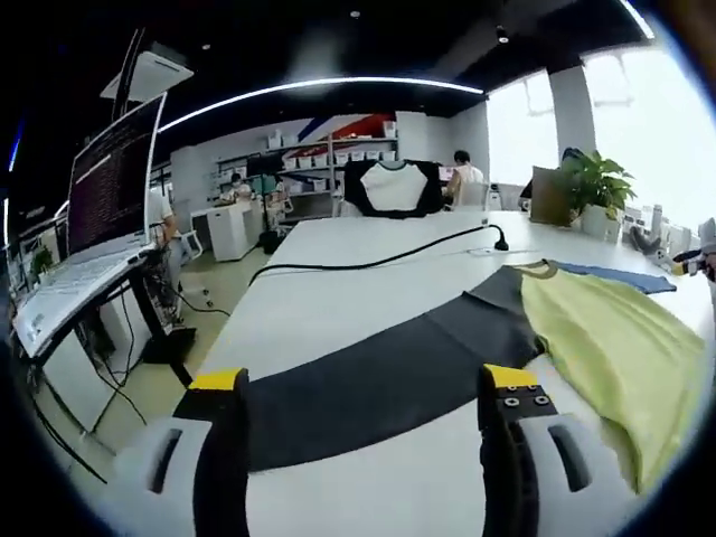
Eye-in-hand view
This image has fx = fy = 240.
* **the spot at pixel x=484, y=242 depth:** 54 cm
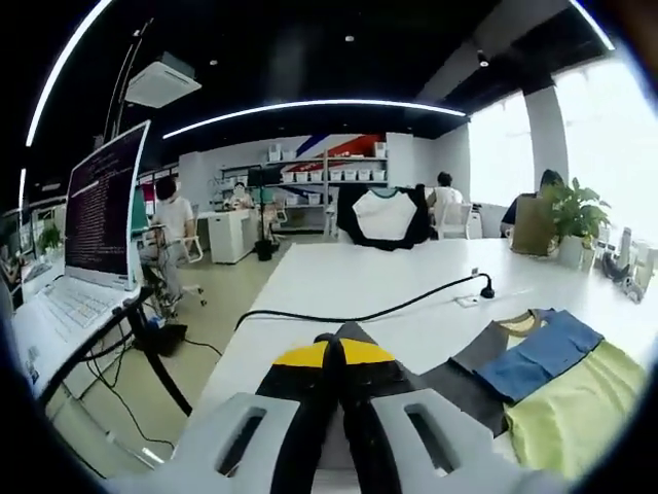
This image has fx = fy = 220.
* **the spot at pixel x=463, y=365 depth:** 23 cm
